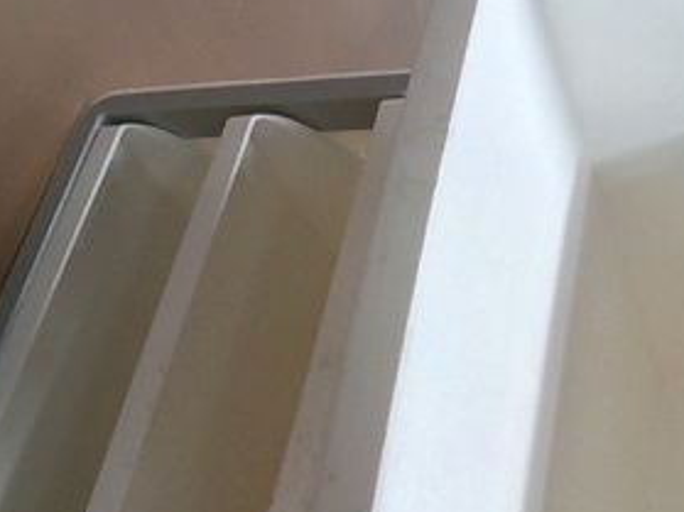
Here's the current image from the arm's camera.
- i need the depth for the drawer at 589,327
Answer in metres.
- around 0.336 metres
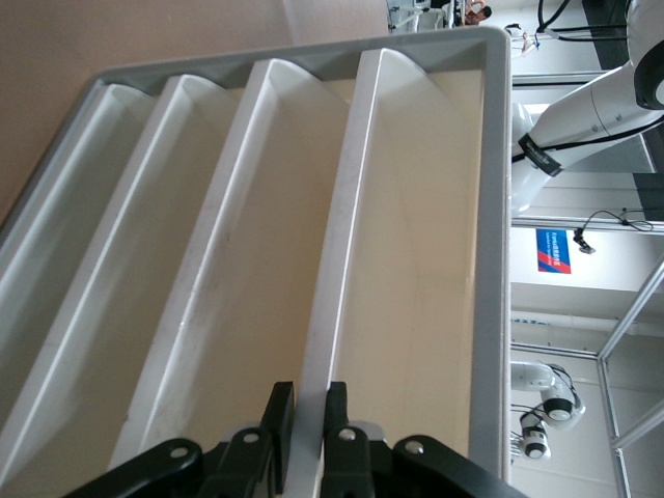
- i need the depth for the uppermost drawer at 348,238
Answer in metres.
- around 0.180 metres
